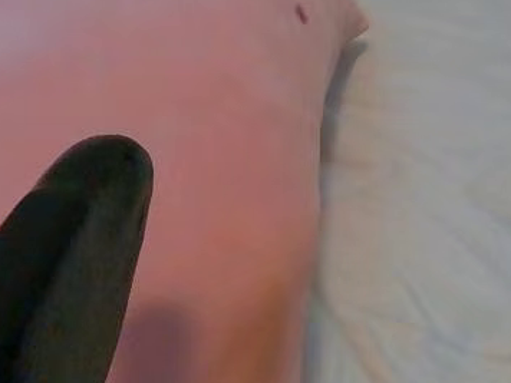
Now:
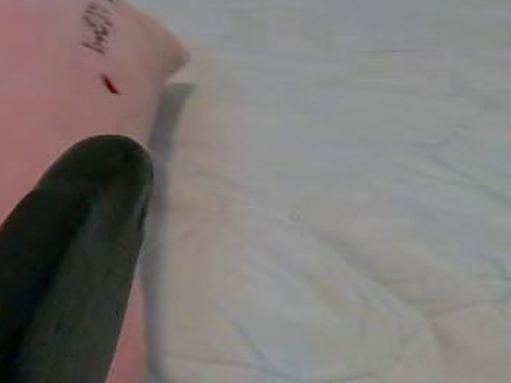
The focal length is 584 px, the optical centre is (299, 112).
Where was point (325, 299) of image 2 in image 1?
[495, 275]
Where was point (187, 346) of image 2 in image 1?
[357, 297]
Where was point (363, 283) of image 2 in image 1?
out of view
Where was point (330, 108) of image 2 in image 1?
[507, 81]
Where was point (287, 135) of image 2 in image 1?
[461, 105]
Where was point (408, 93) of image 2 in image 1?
out of view
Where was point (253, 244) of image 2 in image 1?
[423, 210]
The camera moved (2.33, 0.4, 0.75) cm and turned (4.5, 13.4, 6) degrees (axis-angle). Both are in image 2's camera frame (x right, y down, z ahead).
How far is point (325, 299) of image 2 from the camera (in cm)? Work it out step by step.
Same point in image 1: (495, 275)
Lens distortion: small
With the camera's turn undone = (495, 275) rotated by (-4.5, -13.4, -6) degrees = (372, 302)
Shift in x = 372 − 325 = 47 px
Pixels from centre = 372 − 299 = 73 px
Depth = (focal length × move right − pixels from centre × move ahead) / shift = (584 × 2.33 − 73 × 0.75) / 47 = (1360.72 − 54.75) / 47 = 1305.97 / 47 = 27.8 cm
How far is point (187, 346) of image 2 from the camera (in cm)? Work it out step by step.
Same point in image 1: (357, 297)
Lens distortion: small
With the camera's turn undone = (357, 297) rotated by (-4.5, -13.4, -6) degrees = (242, 349)
Shift in x = 242 − 187 = 55 px
Pixels from centre = 242 − 299 = -57 px
Depth = (focal length × move right − pixels from centre × move ahead) / shift = (584 × 2.33 − (-57) × 0.75) / 55 = (1360.72 − (-42.75)) / 55 = 1403.47 / 55 = 25.5 cm
